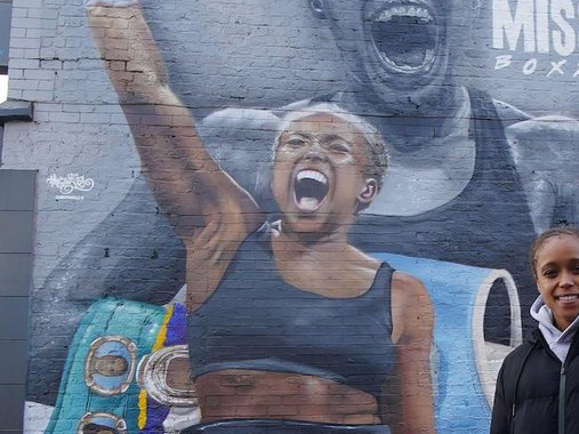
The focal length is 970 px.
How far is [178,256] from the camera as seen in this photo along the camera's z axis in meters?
7.98

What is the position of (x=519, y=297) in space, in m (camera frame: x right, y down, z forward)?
(1.92, 0.68, 8.53)

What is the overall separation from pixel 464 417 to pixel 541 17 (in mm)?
3632

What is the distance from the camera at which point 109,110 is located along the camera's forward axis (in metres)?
8.08

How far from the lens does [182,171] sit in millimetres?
8106

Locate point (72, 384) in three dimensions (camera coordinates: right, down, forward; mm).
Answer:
(-1737, 1340, 7705)

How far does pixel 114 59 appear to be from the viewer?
26.8 feet

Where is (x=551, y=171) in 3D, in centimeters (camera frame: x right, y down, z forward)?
(226, -40, 880)

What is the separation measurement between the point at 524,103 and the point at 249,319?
10.3 feet

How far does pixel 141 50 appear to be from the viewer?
27.0ft

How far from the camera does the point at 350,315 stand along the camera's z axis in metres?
8.15

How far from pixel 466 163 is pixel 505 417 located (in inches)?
205

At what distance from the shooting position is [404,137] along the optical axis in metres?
8.54

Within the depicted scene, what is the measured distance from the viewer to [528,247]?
27.9 feet

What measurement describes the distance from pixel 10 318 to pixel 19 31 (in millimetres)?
2428

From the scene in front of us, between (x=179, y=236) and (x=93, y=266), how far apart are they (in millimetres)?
754

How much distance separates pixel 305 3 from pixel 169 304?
2892 mm

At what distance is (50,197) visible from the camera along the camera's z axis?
312 inches
